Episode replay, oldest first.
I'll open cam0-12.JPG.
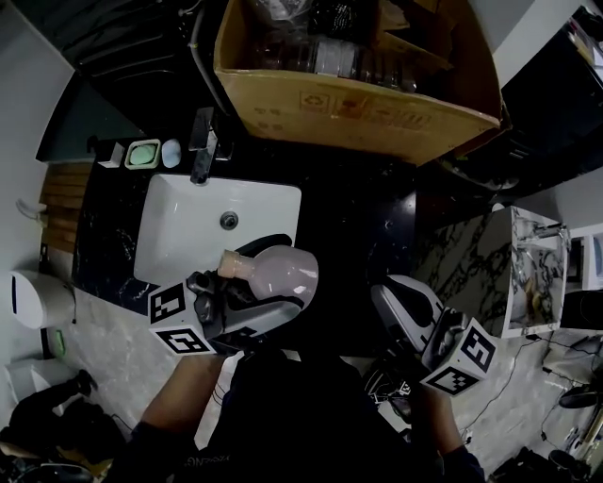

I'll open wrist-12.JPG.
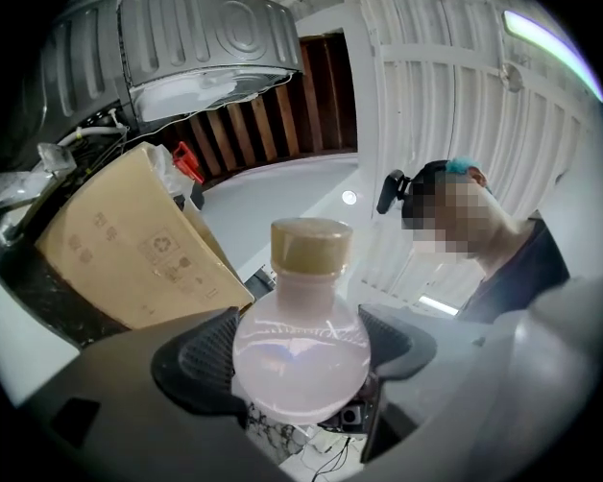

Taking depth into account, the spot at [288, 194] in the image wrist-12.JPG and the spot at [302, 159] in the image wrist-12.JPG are 1.06 metres apart.
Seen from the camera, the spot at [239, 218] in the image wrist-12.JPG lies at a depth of 1.02 metres.
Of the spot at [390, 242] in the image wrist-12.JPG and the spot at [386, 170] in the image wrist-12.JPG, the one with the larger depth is the spot at [390, 242] in the image wrist-12.JPG.
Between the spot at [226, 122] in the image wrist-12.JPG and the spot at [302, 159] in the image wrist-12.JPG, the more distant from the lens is the spot at [302, 159] in the image wrist-12.JPG.
